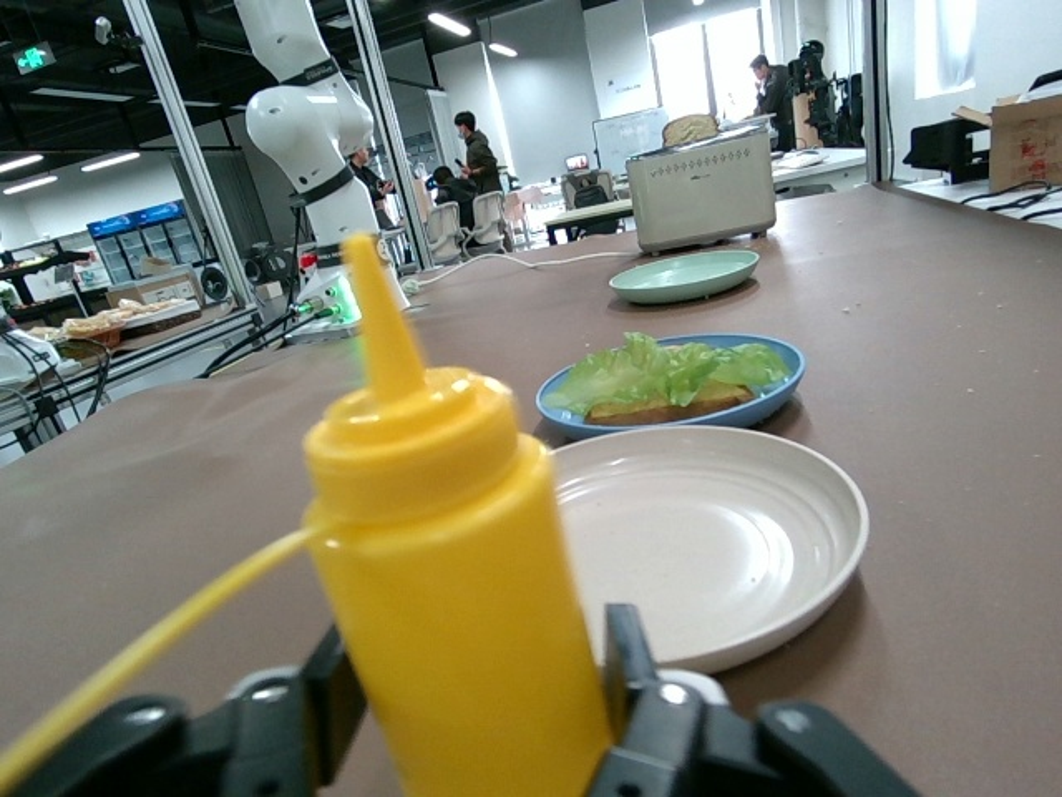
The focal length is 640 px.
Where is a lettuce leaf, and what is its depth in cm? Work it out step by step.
Pixel: (639, 372)
Endpoints: (567, 376), (781, 359)
Size in the image = sqrt((781 - 567)^2 + (376 - 359)^2) = 215 px
Actual size ≈ 15.2 cm
Depth = focal length * actual size / size in the image = 640 * 15.2 / 215 = 45.2 cm
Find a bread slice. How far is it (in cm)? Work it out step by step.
Pixel: (717, 397)
Endpoints: (586, 422), (747, 389)
Size in the image = sqrt((747 - 586)^2 + (422 - 389)^2) = 164 px
Actual size ≈ 11.1 cm
Depth = focal length * actual size / size in the image = 640 * 11.1 / 164 = 43.3 cm
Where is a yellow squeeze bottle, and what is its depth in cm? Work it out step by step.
Pixel: (437, 540)
Endpoints: (312, 550), (555, 496)
Size in the image = sqrt((555 - 312)^2 + (550 - 496)^2) = 249 px
Actual size ≈ 4.1 cm
Depth = focal length * actual size / size in the image = 640 * 4.1 / 249 = 10.5 cm
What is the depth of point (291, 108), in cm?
97.3
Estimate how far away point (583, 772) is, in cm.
12.1
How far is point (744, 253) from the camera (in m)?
0.880
